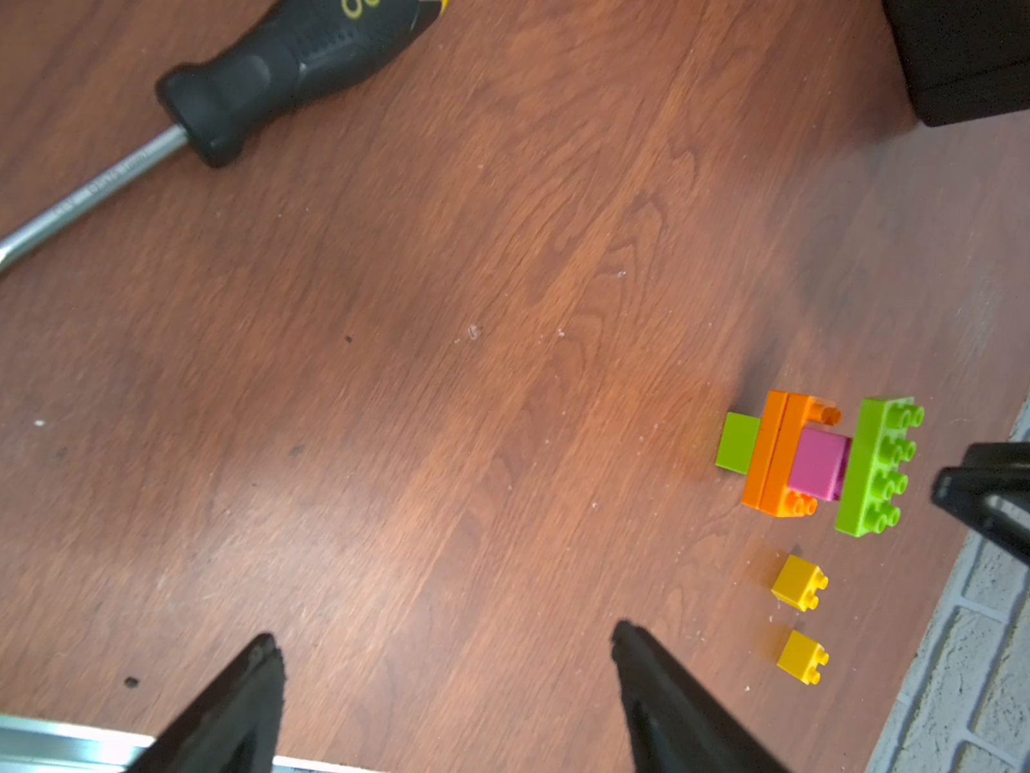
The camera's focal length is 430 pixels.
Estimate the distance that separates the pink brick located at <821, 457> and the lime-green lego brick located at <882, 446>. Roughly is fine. around 26 millimeters
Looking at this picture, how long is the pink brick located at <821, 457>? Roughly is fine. around 33 millimeters
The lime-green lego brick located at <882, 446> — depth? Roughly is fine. around 224 millimeters
